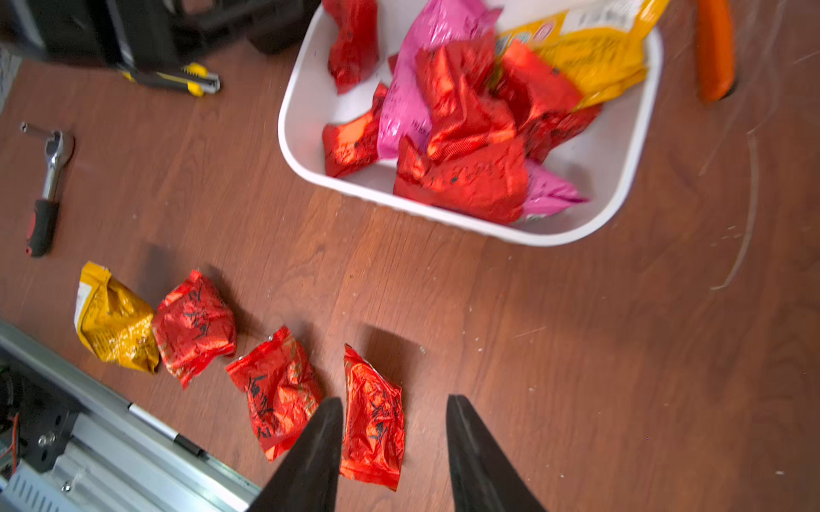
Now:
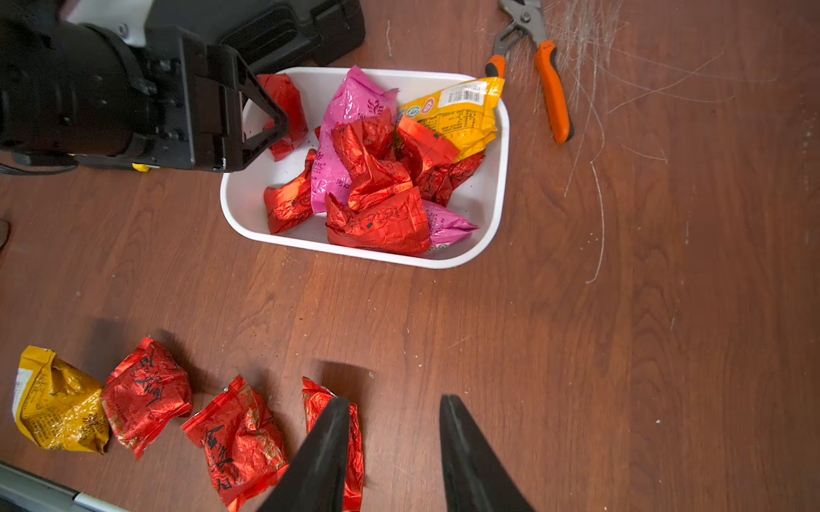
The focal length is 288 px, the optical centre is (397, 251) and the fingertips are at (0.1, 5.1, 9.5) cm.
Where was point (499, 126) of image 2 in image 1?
[646, 64]
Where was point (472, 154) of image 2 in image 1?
[596, 103]
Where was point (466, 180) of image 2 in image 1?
[570, 139]
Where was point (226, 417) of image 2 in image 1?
[269, 367]
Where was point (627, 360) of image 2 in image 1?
[751, 392]
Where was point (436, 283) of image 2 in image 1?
[511, 260]
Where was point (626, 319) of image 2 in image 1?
[761, 342]
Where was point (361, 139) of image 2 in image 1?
[457, 66]
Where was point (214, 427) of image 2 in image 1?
[257, 375]
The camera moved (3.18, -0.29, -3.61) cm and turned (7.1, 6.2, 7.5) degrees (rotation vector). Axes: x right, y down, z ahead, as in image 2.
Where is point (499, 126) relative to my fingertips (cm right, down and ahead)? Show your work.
In image 1: (646, 64)
Lens distortion: small
Without the rotation = (646, 64) rotated by (-7.1, -6.2, -7.5) degrees = (562, 98)
Disparity in x = 562 - 499 = 63 px
Pixels from centre = 562 - 397 = 165 px
Depth = (focal length · move right - pixels from centre · move ahead) / disparity = (288 · 3.18 - 165 · (-3.61)) / 63 = (915.84 - (-595.65)) / 63 = 1511.49 / 63 = 24.0 cm
Right of the camera ≈ 8.5 cm
Down from the camera ≈ -9.8 cm
Offset = (right, down, depth) - fingertips = (8.5, -9.8, 24.0) - (0.1, 5.1, 9.5) = (8.4, -14.9, 14.5) cm
Would closing now pinch that exact spot? no
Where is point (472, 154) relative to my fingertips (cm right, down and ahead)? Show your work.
In image 1: (596, 103)
Lens distortion: small
Without the rotation = (596, 103) rotated by (-7.1, -6.2, -7.5) degrees = (528, 133)
Disparity in x = 528 - 472 = 56 px
Pixels from centre = 528 - 397 = 131 px
Depth = (focal length · move right - pixels from centre · move ahead) / disparity = (288 · 3.18 - 131 · (-3.61)) / 56 = (915.84 - (-472.91)) / 56 = 1388.75 / 56 = 24.8 cm
Right of the camera ≈ 6.6 cm
Down from the camera ≈ -7.8 cm
Offset = (right, down, depth) - fingertips = (6.6, -7.8, 24.8) - (0.1, 5.1, 9.5) = (6.5, -12.9, 15.3) cm
Would closing now pinch that exact spot? no
